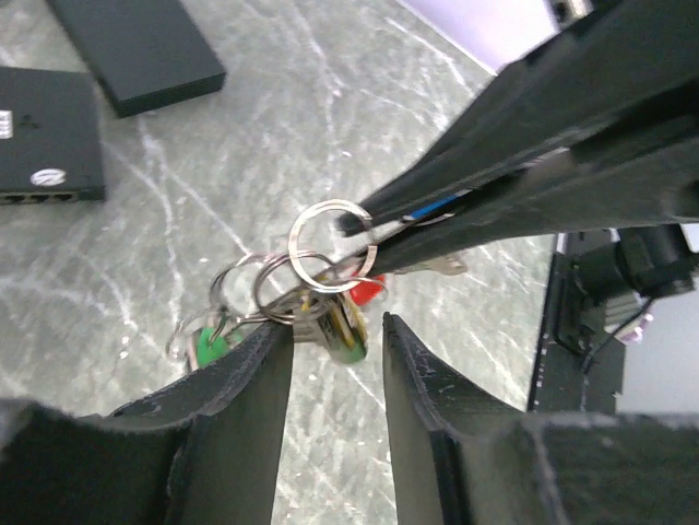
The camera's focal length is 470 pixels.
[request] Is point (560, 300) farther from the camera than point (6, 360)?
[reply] yes
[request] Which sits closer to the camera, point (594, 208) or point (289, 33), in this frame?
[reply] point (594, 208)
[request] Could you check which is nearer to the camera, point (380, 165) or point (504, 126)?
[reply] point (504, 126)
